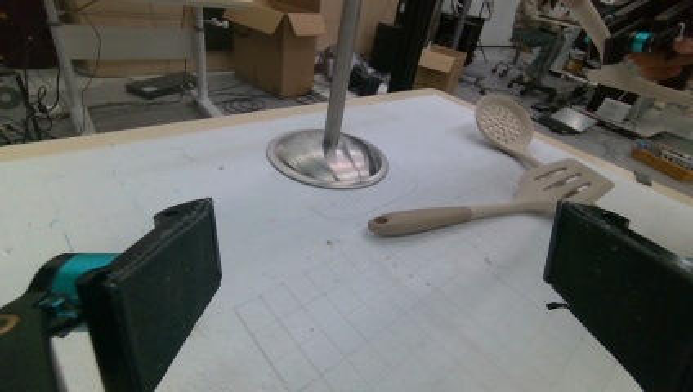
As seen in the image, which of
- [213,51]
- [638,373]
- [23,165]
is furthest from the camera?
[213,51]

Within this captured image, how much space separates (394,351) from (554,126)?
3166 mm

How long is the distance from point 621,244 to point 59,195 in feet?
1.258

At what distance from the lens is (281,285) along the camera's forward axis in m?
0.264

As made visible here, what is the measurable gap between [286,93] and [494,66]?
2439 millimetres

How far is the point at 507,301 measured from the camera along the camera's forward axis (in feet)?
0.940

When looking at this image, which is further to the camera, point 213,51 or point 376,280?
point 213,51

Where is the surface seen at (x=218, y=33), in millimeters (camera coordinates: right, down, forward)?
(-848, -1072, 2325)

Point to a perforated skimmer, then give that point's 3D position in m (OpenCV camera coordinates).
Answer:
[504, 123], at (0.251, -0.116, 0.564)

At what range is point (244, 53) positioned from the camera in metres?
2.348

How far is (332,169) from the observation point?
0.405 metres

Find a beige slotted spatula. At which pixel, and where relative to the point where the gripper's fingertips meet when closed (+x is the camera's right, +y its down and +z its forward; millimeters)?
(564,185), offset (245, -20, 299)

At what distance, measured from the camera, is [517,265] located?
1.071 ft

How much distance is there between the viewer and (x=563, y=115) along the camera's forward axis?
9.667 ft

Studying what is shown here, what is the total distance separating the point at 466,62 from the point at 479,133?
11.112ft

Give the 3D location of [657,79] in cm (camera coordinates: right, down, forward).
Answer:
(29.5, -11.1, 33.4)

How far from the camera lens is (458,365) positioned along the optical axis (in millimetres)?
232

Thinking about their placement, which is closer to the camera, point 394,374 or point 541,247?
point 394,374

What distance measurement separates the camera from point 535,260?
337 mm
